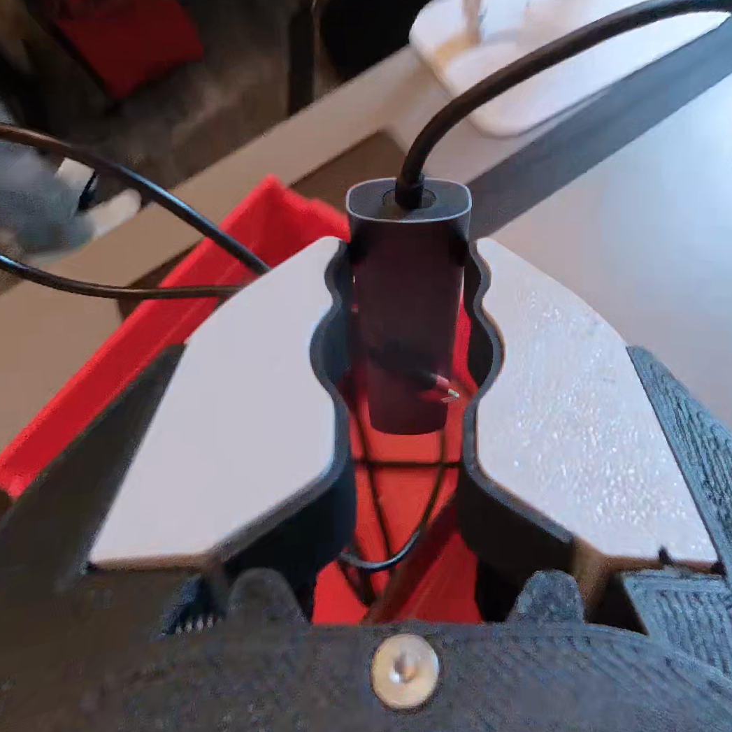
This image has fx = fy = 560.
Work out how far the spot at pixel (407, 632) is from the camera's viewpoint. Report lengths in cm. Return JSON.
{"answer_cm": 5.7}
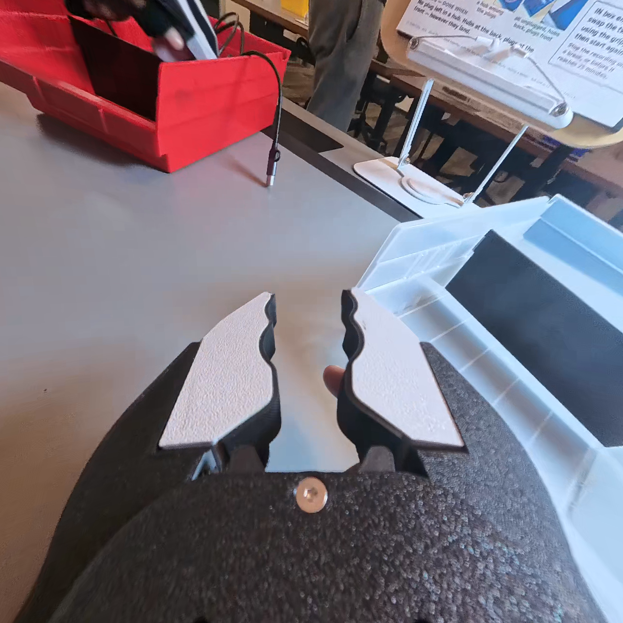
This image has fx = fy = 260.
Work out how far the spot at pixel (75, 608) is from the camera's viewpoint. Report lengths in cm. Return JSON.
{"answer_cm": 3.8}
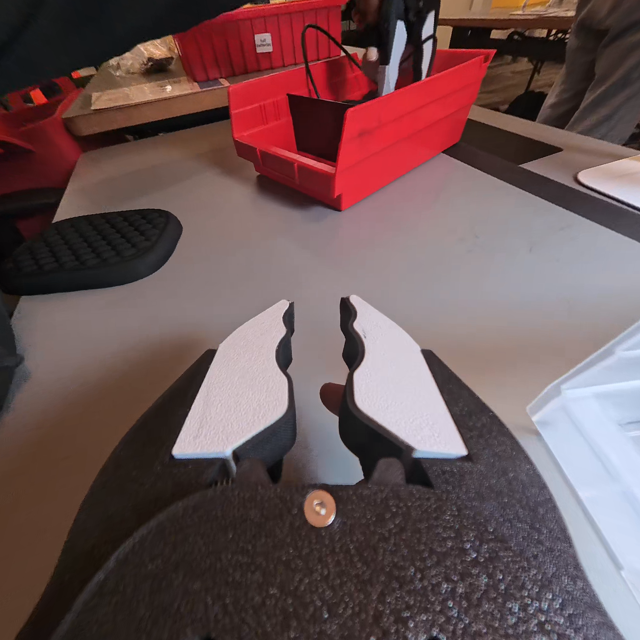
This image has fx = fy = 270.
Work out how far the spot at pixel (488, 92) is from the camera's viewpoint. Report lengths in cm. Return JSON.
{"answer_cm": 296.5}
